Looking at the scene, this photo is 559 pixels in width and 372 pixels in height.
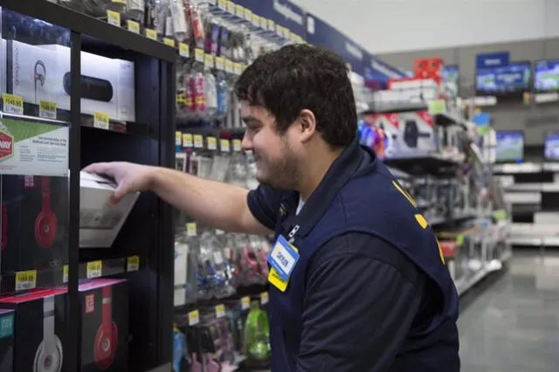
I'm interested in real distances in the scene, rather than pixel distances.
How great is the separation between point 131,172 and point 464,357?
3.03 m

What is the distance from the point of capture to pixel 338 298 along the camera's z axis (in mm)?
1323

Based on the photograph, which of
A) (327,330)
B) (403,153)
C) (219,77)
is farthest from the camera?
(403,153)

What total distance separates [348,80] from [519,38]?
11146 millimetres

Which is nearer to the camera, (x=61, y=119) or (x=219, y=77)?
(x=61, y=119)

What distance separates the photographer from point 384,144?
5406 mm

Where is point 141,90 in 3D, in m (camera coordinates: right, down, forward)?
(-0.51, -0.35, 2.24)

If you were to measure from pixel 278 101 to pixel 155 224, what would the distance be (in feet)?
2.98

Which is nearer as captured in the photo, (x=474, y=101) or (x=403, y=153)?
(x=403, y=153)

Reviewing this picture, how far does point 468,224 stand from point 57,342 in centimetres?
683

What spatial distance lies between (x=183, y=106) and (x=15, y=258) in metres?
1.39

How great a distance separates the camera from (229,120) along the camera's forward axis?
134 inches

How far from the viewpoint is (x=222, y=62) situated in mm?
3186

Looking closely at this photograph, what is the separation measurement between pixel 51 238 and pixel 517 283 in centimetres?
675

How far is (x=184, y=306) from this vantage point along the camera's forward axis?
3062 mm

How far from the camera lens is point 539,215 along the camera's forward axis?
437 inches

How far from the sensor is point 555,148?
11.0 meters

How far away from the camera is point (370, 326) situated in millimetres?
1325

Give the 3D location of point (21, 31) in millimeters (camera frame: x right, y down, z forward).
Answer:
(-722, -431, 1702)

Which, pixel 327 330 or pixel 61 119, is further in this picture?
pixel 61 119

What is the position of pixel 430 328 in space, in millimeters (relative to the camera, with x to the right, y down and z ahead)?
(373, 354, 1508)

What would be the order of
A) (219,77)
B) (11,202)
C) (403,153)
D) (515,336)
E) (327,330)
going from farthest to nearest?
(403,153) > (515,336) > (219,77) > (11,202) > (327,330)

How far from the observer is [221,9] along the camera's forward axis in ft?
10.5
